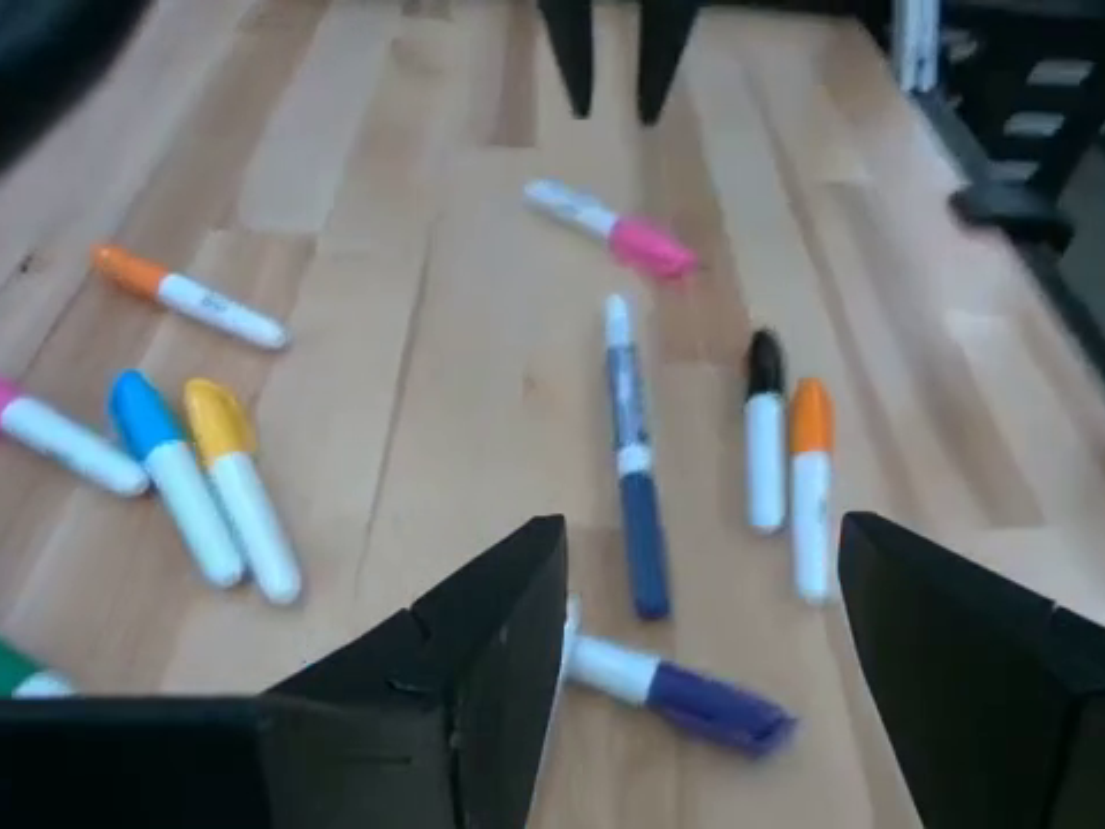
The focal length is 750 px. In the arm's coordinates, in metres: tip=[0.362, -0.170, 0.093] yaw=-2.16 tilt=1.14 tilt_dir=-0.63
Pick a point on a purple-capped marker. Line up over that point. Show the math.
Purple-capped marker: at (673, 687)
Going straight down, the gripper lands at: (654, 794)
Offset right in the picture ≈ 0.004 m
Offset up in the picture ≈ 0.021 m
Picture right, in the arm's axes = (cos(yaw), sin(yaw)) = (cos(-2.16), sin(-2.16)) = (-0.556, -0.831)
Picture up, in the arm's axes = (-sin(yaw), cos(yaw)) = (0.831, -0.556)
Move = offset right · picture right + offset up · picture up = 0.004 · (-0.556, -0.831) + 0.021 · (0.831, -0.556) = (0.015, -0.015) m
Goal = tip + move = (0.362, -0.170) + (0.015, -0.015) = (0.377, -0.185) m
Length of the move = √(0.015² + (-0.015)²) = 0.021 m
Lined up already (within 0.02 m)? 0.021 ≥ 0.02, so no
